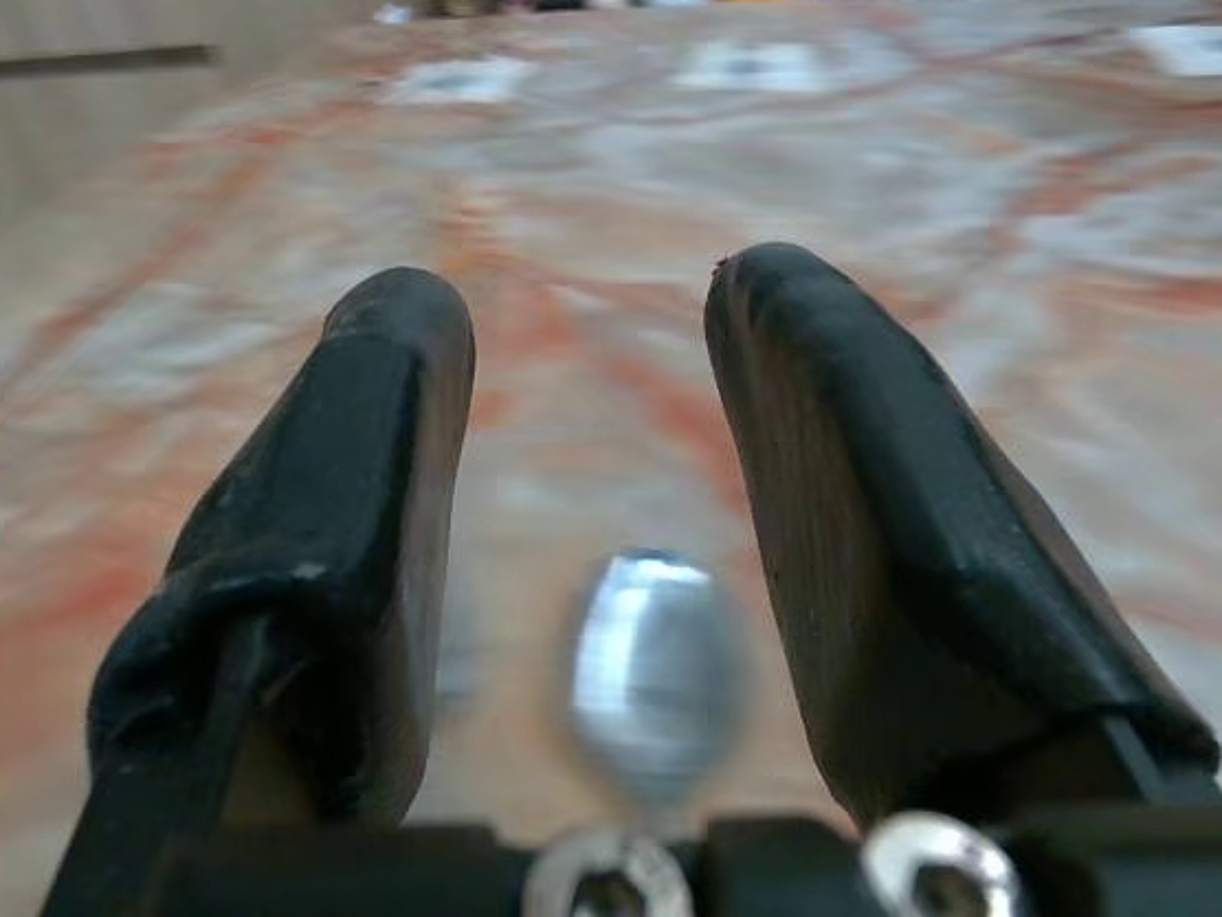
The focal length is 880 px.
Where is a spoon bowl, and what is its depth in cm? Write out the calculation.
Position in the image: (651, 674)
Opposite edges: (571, 673), (742, 686)
Apparent size = sqrt((742 - 571)^2 + (686 - 673)^2) = 171 px
True size ≈ 3.6 cm
Depth = focal length * true size / apparent size = 880 * 3.6 / 171 = 18.5 cm
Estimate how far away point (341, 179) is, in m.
0.482
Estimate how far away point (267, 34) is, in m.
0.881
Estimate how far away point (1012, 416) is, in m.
0.250
